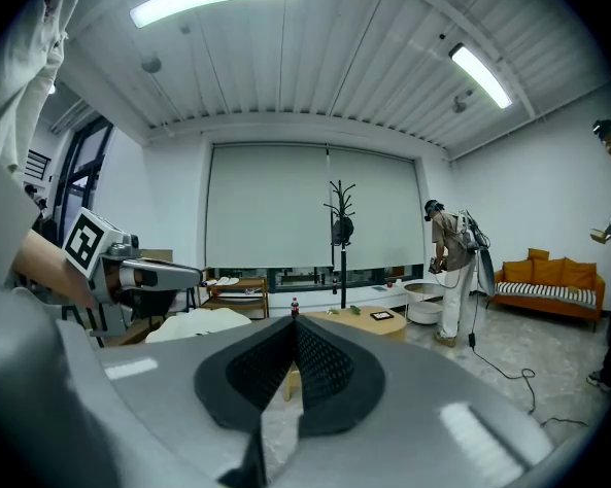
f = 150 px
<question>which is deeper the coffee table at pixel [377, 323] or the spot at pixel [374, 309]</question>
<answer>the spot at pixel [374, 309]</answer>
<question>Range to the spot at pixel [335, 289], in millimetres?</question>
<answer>That's 1976 mm.</answer>
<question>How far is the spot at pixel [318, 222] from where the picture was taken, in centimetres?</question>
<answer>The depth is 209.0 cm.</answer>
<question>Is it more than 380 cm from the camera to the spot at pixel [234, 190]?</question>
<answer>no</answer>
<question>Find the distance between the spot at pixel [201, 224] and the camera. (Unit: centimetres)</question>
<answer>I'd say 174.6 cm.</answer>
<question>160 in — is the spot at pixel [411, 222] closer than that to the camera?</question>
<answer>yes</answer>
